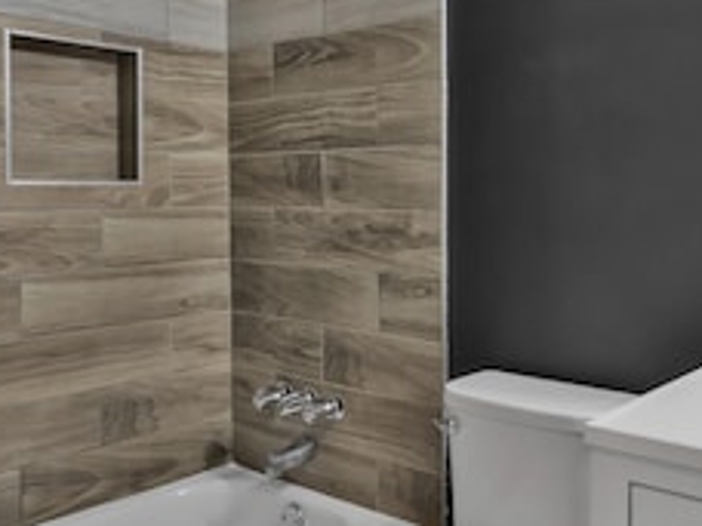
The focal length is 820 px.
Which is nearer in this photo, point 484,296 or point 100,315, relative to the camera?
point 484,296

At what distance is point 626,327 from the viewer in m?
1.66

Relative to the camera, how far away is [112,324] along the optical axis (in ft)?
7.48

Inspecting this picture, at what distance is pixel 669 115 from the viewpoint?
1.55m

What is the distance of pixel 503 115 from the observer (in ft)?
5.98

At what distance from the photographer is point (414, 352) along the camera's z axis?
2026 millimetres

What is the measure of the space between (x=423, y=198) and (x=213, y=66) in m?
0.84

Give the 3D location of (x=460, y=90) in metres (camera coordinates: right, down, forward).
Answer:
(0.27, -0.42, 1.91)

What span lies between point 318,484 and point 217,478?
0.30 m

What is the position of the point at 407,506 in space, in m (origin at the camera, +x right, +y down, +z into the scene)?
(0.16, 0.59, 2.07)

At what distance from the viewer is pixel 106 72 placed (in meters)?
2.29

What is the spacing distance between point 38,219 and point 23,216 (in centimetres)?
4

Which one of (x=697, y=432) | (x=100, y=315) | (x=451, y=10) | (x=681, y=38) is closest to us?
(x=697, y=432)

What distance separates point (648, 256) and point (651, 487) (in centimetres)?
67

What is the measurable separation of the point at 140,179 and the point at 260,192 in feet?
1.06

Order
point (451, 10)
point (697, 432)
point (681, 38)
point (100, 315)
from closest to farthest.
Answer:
point (697, 432) < point (681, 38) < point (451, 10) < point (100, 315)

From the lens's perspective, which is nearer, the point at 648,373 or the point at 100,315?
the point at 648,373

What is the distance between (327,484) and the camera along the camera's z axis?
225 centimetres

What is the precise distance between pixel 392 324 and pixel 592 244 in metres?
0.58

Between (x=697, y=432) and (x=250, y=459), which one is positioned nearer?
(x=697, y=432)

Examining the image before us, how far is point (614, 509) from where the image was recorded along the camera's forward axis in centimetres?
109

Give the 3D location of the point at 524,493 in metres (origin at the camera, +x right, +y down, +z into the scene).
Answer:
(0.36, 0.45, 1.64)

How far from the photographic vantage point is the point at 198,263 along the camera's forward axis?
244 centimetres
